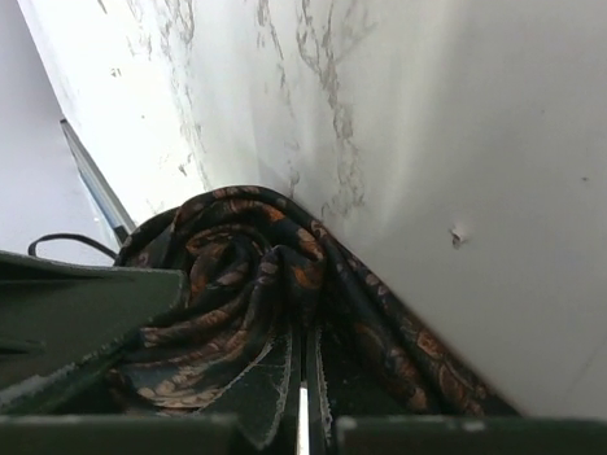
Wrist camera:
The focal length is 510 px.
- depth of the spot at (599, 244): 6 cm
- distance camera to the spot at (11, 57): 58 cm
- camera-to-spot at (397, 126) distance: 9 cm
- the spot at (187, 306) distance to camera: 13 cm
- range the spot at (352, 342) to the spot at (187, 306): 5 cm
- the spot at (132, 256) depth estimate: 14 cm
